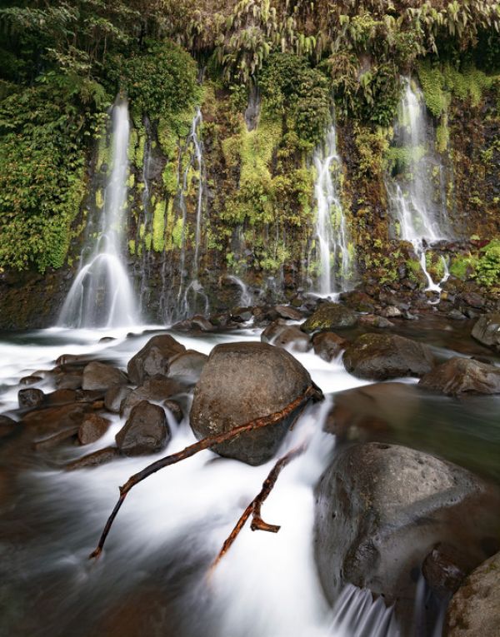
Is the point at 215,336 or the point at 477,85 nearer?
the point at 215,336

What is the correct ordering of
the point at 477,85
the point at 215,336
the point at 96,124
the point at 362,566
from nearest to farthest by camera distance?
the point at 362,566, the point at 215,336, the point at 96,124, the point at 477,85

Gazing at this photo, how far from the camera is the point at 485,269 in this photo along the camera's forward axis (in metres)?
10.3

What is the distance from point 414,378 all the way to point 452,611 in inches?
141

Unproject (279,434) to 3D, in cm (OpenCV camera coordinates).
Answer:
(28, 110, 337)

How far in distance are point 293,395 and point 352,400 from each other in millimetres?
889

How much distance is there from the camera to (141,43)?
9.80 metres

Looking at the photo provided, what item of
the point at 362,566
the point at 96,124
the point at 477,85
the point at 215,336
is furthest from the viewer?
the point at 477,85

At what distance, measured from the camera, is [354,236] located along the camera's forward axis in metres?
10.6

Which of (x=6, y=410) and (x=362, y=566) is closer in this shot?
(x=362, y=566)

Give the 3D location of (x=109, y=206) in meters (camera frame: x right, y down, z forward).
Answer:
(-3.53, -2.82, 8.89)

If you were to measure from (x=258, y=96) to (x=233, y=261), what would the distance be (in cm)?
512

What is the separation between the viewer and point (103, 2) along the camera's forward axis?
8.89m

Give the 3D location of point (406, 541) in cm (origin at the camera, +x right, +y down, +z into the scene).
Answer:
(83, 119, 189)

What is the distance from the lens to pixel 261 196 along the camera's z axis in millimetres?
9695

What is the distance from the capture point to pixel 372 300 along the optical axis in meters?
9.62

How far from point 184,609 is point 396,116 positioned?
13274 millimetres

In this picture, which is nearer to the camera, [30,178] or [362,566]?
[362,566]

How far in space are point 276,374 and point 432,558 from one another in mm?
1870

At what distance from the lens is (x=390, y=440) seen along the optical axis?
307cm

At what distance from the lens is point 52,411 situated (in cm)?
427

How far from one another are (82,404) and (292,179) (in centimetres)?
825

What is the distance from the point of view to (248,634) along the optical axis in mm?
2006
